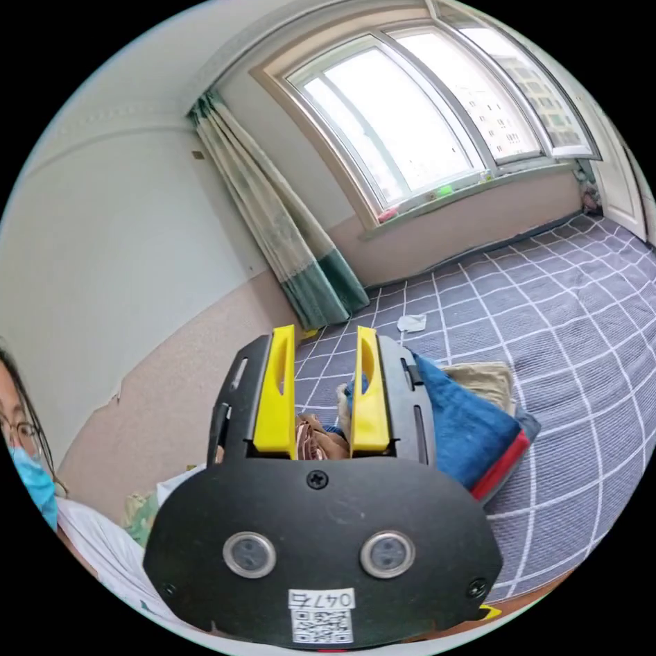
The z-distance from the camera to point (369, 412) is 70 mm.
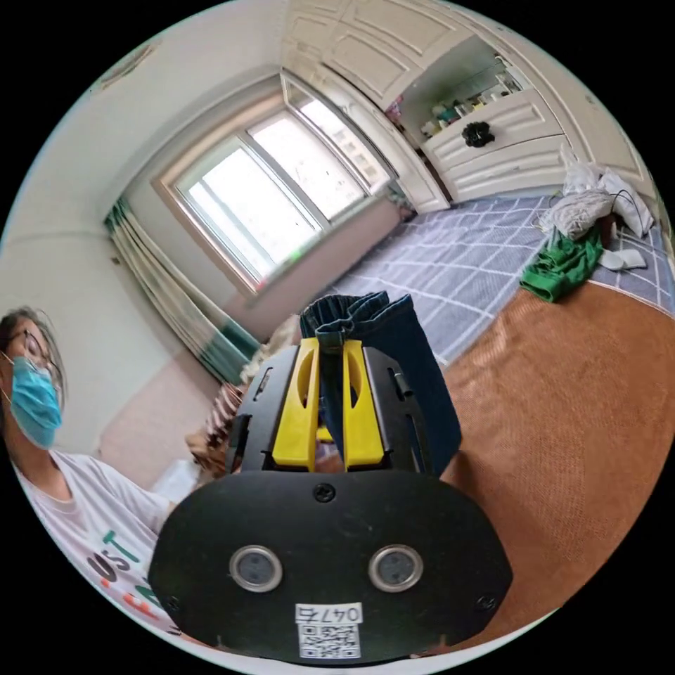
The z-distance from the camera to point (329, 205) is 2107 mm.
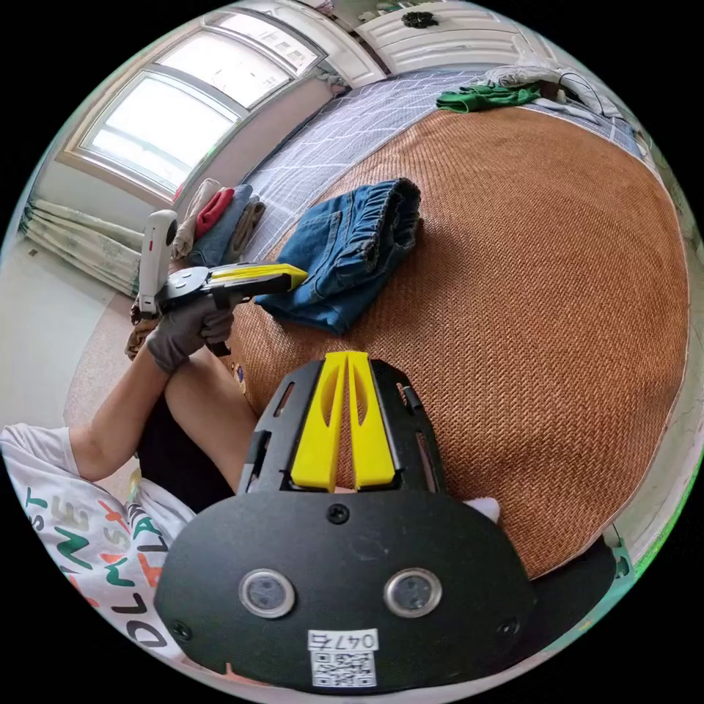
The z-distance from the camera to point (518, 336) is 177 mm.
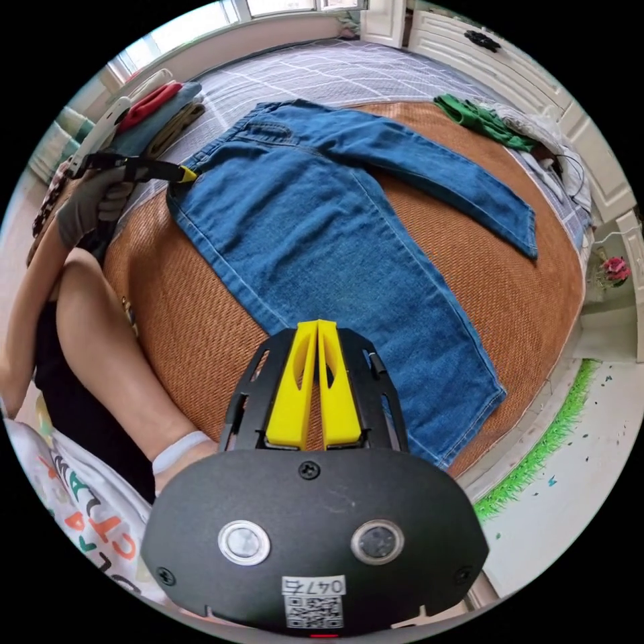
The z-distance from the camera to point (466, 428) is 206 mm.
